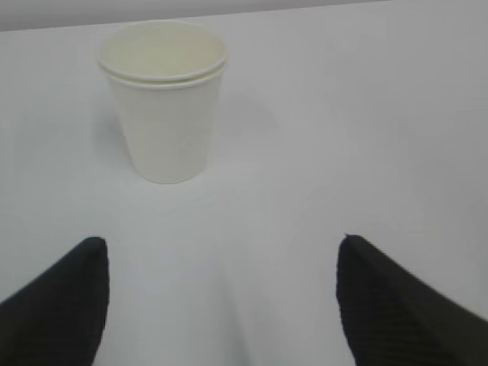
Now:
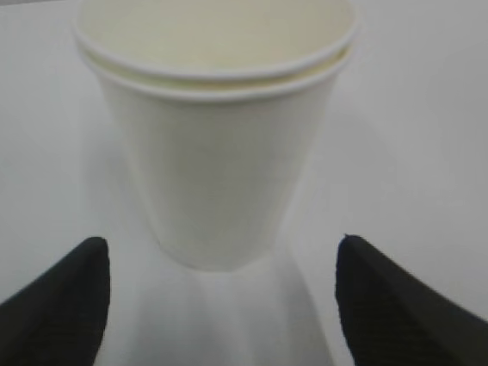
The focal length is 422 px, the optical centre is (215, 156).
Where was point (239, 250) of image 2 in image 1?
[179, 170]
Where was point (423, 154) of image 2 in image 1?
[296, 127]
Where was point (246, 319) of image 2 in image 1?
[179, 202]
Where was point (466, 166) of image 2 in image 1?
[319, 133]
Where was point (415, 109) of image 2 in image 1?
[300, 101]
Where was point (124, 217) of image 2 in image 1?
[116, 156]
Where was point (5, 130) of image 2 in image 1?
[44, 108]
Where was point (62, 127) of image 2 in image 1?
[79, 107]
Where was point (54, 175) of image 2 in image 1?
[75, 134]
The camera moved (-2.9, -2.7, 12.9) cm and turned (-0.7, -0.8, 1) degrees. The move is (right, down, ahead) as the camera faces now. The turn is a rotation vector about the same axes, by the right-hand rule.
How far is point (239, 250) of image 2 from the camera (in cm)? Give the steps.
In image 1: (179, 170)
Lens distortion: small
With the camera's turn undone = (179, 170) rotated by (0.7, 0.8, -1) degrees = (185, 165)
Disparity in y = 165 - 250 = -85 px
Pixels from centre = 165 - 156 = 9 px
Depth = (focal length * move down - pixels from centre * move ahead) / disparity = (422 * (-2.7) - 9 * 12.9) / (-85) = (-1139.4 - 116.1) / (-85) = -1255.5 / (-85) = 14.8 cm
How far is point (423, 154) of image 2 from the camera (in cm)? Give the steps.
In image 1: (296, 127)
Lens distortion: small
With the camera's turn undone = (296, 127) rotated by (0.7, 0.8, -1) degrees = (302, 120)
Disparity in x = 302 - 423 = -121 px
Pixels from centre = 302 - 215 = 87 px
Depth = (focal length * move right - pixels from centre * move ahead) / disparity = (422 * (-2.9) - 87 * 12.9) / (-121) = (-1223.8 - 1122.3) / (-121) = -2346.1 / (-121) = 19.4 cm
